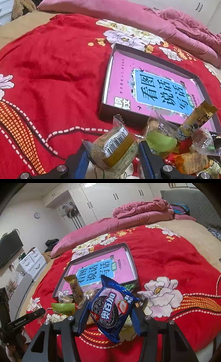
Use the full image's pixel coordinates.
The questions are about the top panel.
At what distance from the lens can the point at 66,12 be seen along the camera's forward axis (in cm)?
58.0

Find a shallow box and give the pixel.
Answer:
[107, 84]

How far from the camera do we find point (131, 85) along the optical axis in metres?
0.280

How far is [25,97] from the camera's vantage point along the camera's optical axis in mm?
183

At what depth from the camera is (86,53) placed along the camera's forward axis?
0.317 meters

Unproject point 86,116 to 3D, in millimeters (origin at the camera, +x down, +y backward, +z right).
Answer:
(40, -188, -37)

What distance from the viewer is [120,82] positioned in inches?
10.76

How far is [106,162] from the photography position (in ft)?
0.276

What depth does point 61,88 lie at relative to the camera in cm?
22.4

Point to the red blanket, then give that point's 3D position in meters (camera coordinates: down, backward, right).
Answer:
(39, 67), at (-0.052, -0.244, -0.150)

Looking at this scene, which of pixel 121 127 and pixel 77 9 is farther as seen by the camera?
pixel 77 9

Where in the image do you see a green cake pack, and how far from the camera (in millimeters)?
[114,149], 91 millimeters

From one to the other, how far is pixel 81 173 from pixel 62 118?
0.360 ft

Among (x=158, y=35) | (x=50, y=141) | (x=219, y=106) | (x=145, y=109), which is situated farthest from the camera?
(x=158, y=35)

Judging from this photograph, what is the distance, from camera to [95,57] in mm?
313

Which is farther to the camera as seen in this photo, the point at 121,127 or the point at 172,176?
the point at 121,127

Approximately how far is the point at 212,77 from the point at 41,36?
0.706m

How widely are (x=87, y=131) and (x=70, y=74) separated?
0.135 meters

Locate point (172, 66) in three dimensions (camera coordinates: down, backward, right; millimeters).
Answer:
(-78, -370, 191)

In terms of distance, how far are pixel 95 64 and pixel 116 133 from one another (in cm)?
21.5
